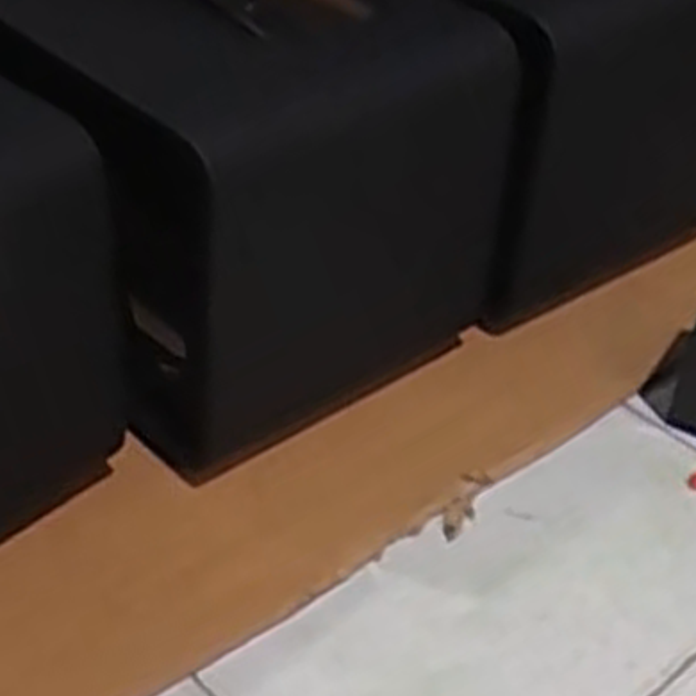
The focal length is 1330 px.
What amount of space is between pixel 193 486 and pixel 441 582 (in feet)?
0.563

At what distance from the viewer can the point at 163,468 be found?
869 millimetres

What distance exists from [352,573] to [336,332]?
17.5cm

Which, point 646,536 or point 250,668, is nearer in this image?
point 250,668

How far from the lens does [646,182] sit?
109.8 centimetres

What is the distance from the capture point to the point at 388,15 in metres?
0.871

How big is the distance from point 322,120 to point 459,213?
17.9 centimetres

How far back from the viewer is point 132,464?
2.837ft

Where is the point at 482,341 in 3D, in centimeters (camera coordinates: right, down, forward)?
(10.1, -0.5, 102.0)

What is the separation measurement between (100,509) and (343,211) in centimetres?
24.7

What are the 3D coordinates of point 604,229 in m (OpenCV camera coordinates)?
(0.206, -0.096, 1.097)

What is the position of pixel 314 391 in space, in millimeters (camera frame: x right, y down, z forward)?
(-24, 31, 938)

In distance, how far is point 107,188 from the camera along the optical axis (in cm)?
78.5

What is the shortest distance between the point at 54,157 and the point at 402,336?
33.4 centimetres

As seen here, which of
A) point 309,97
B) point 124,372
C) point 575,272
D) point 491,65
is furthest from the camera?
point 575,272

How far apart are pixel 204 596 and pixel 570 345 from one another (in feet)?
1.204

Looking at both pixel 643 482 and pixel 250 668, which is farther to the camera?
pixel 643 482

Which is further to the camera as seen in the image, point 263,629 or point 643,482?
point 643,482

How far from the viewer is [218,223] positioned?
78.4 cm

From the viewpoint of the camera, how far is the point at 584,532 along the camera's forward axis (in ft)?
2.933

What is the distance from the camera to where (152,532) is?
835mm

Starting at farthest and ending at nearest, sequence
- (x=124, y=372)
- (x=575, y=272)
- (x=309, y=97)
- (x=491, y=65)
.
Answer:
(x=575, y=272), (x=124, y=372), (x=491, y=65), (x=309, y=97)

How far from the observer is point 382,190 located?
2.845 ft
